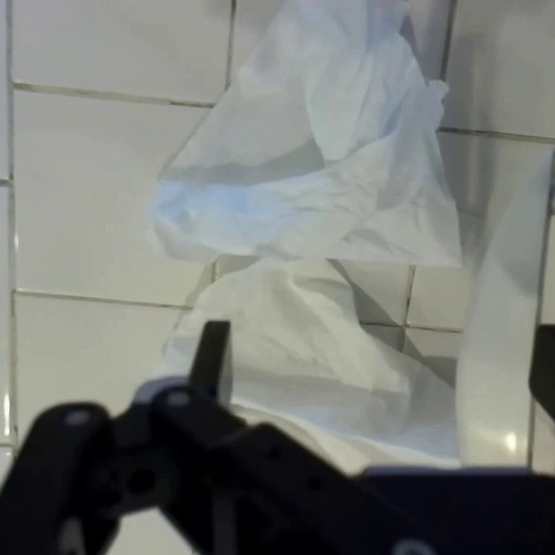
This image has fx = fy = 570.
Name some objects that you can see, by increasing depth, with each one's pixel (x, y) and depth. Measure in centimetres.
1. crumpled white tissue: [324, 143]; 28.3 cm
2. crumpled white tissue: [304, 364]; 32.1 cm

